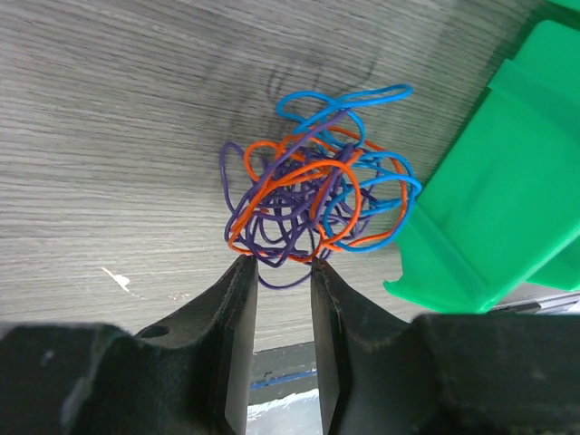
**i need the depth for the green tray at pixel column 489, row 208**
0.179 meters

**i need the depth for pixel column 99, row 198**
0.145 meters

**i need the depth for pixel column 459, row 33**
0.159 meters

